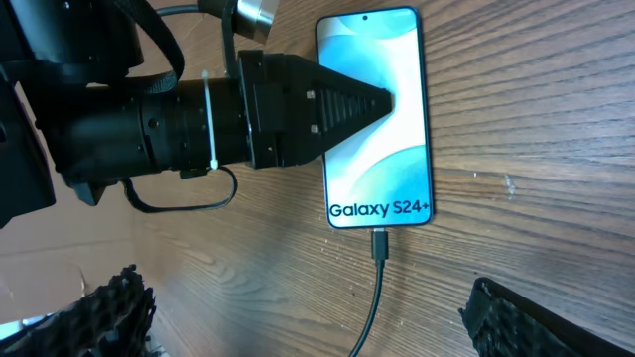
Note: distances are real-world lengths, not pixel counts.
point-to-point distance the spot at (587, 103)–the spot at (248, 314): 16.3in.
the spot at (457, 327) z distance from camera: 8.7in.
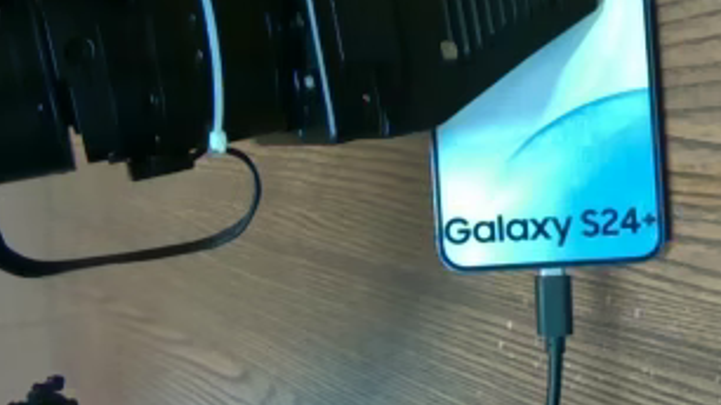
point-to-point distance the spot at (686, 22)–the spot at (528, 210): 3.2in.
the spot at (385, 217) z distance from camera: 14.9in.
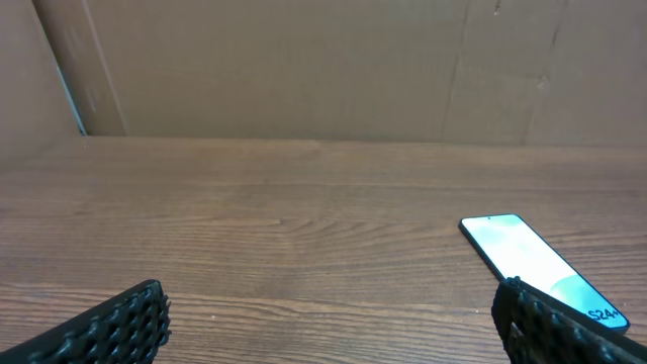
point-to-point distance the spot at (490, 269)–the spot at (244, 181): 13.4in.
the spot at (614, 197) z distance from camera: 17.4in.
